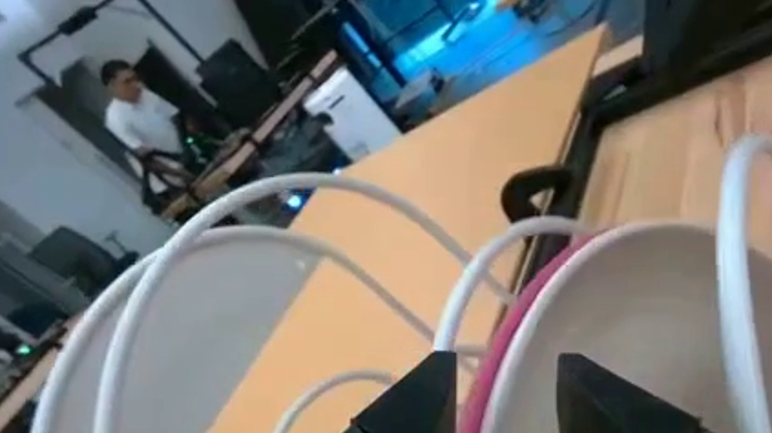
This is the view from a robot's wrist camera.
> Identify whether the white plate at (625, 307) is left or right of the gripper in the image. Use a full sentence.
In the photo, the white plate at (625, 307) is found to the right of the gripper.
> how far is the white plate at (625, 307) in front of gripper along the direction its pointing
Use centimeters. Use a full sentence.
Ignoring sideways offset, the white plate at (625, 307) is ahead of the fingertips along the tool axis by 5.2 centimeters.
